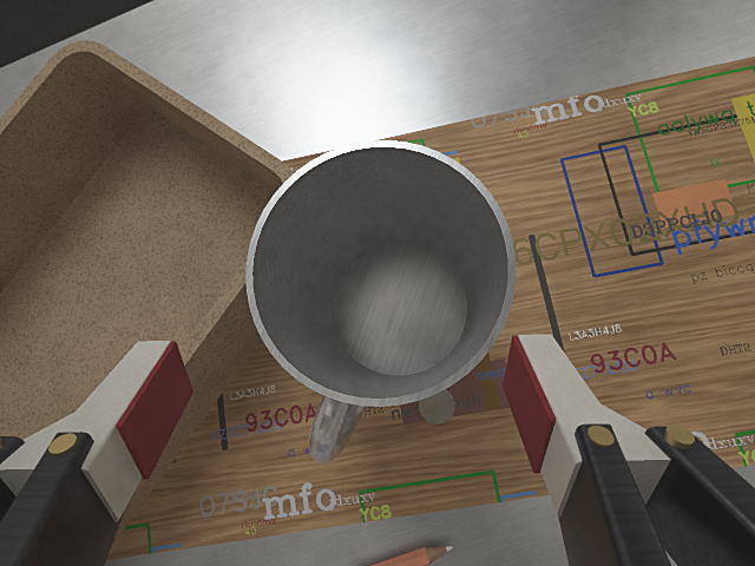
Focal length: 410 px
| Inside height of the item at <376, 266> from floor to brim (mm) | 113 |
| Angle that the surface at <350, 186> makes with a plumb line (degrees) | 0 |
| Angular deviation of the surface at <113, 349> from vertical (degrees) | 90 |
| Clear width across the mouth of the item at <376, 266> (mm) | 84 |
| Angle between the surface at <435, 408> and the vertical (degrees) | 90 |
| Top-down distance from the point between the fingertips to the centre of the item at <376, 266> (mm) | 32 |
